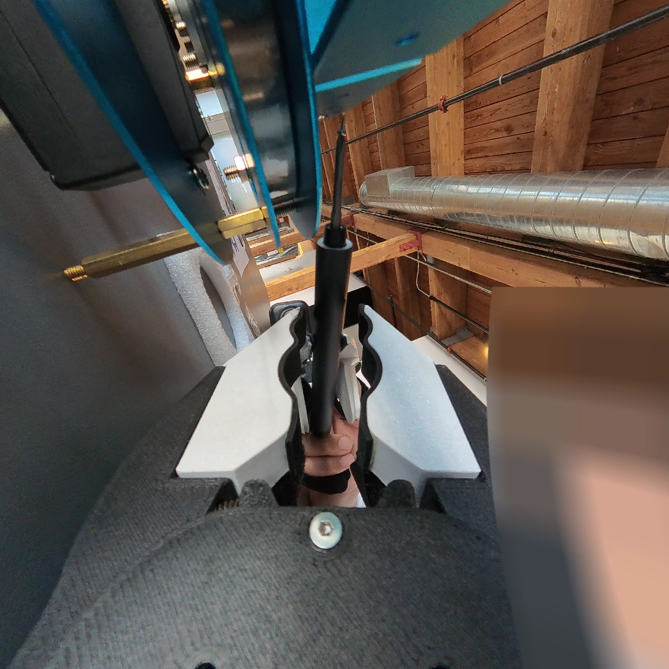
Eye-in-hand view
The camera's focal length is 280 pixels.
Less than 230 mm between the lens and the black screwdriver at 330,275?
[A] Yes [B] No
Answer:
A
Estimate how far from the lens the silver duct at 525,202 is.
[A] 776 mm [B] 1683 mm
Answer:
B
Work out how far pixel 464,275 is from the camera's viewpoint.
[A] 6563 mm [B] 25538 mm [C] 12946 mm [D] 3327 mm
Answer:
D
What's the camera's distance to pixel 402,375?
[A] 49 mm [B] 90 mm [C] 167 mm
Answer:
B
Which one's further back, pixel 110,181 or pixel 566,67?
[A] pixel 110,181 [B] pixel 566,67
Answer:
B
How far from the camera would you say pixel 75,559 is?
[A] 50 mm [B] 27 mm
Answer:
A
Is pixel 651,139 at less than 940 mm from the camera?
[A] No [B] Yes
Answer:
A
